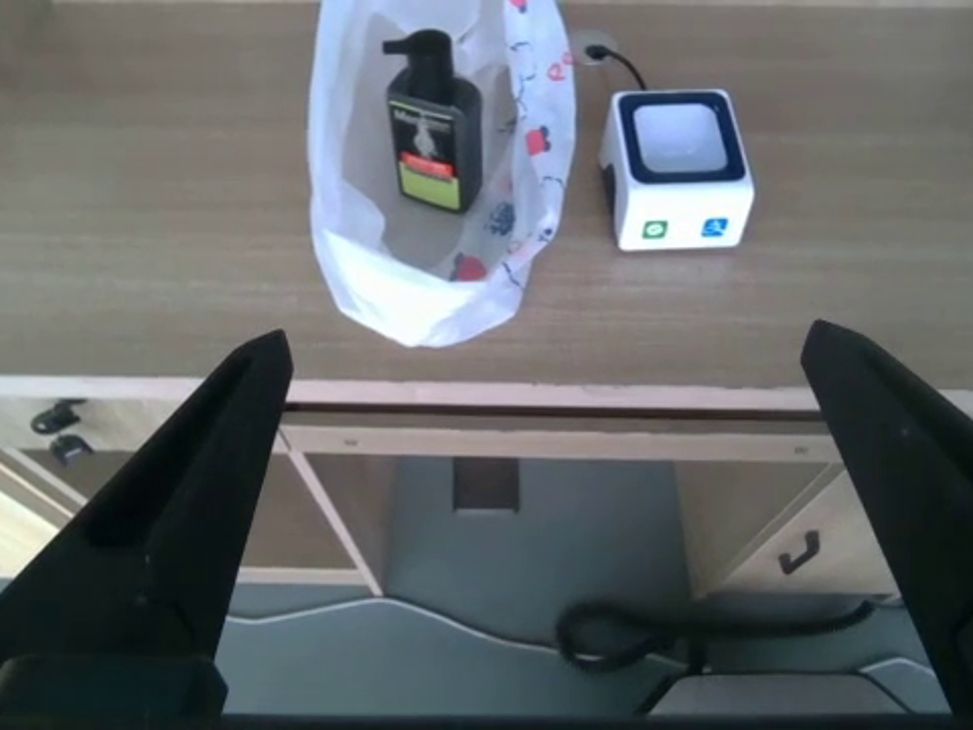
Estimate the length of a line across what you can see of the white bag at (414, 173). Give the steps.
Physical size ≈ 17.0 cm
Edge pixels: (311, 173), (566, 173)
Size in pixels = 566 - 311 = 255 px
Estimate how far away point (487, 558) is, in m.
1.087
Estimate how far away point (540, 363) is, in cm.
44.7
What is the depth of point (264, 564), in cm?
97.7
